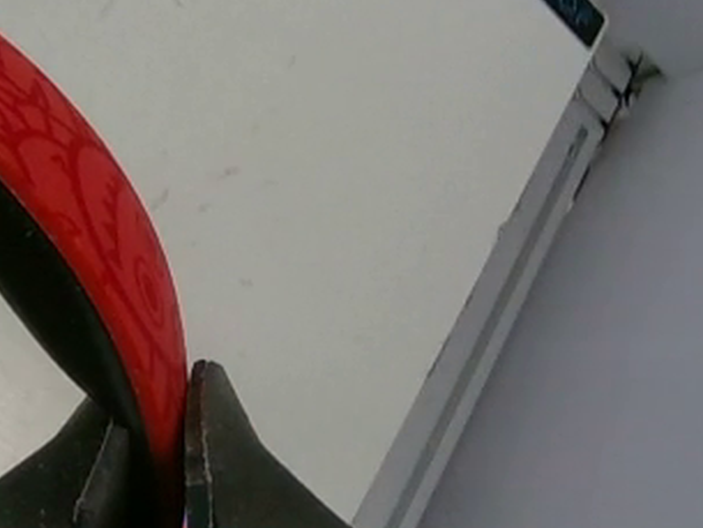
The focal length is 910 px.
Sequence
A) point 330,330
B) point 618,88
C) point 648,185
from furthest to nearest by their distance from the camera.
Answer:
point 618,88 → point 648,185 → point 330,330

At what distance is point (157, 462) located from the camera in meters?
0.113

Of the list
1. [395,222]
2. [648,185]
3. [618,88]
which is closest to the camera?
[395,222]

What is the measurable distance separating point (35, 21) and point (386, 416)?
0.925 ft

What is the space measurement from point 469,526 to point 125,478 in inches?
17.76

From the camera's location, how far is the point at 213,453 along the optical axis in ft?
0.343

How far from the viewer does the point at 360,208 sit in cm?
52.6

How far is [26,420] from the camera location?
1.316 ft

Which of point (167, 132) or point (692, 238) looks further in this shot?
point (692, 238)

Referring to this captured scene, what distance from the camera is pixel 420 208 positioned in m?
0.549

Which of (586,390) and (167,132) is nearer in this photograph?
(167,132)

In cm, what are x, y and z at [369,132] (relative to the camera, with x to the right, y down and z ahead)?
(0.9, -7.6, 53.7)

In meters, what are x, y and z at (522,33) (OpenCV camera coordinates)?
(0.110, -0.151, 0.619)

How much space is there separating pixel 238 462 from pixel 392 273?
0.431 metres

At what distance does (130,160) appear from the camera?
0.450m

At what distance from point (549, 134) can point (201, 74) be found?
9.84 inches

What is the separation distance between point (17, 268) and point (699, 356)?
45.7 cm

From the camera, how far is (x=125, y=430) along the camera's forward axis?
11.2cm

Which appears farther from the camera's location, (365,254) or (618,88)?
(618,88)

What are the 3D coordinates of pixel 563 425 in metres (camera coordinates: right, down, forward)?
(0.118, 0.092, 0.536)

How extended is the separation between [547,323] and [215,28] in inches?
11.18

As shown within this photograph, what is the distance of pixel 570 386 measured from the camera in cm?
55.3

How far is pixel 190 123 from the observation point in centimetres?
47.2
